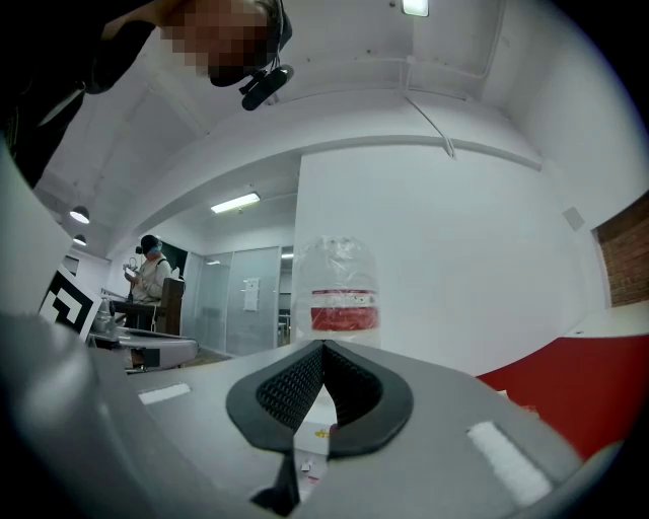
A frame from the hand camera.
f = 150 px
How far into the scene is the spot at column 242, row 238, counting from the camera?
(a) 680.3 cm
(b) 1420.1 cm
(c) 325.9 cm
c
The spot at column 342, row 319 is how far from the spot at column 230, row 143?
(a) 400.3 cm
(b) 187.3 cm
b
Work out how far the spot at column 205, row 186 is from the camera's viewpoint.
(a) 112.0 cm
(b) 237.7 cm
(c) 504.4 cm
a
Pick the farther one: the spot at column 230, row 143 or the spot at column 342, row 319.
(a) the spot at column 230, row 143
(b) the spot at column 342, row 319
a
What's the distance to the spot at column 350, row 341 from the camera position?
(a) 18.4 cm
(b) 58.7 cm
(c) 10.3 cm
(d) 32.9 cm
d
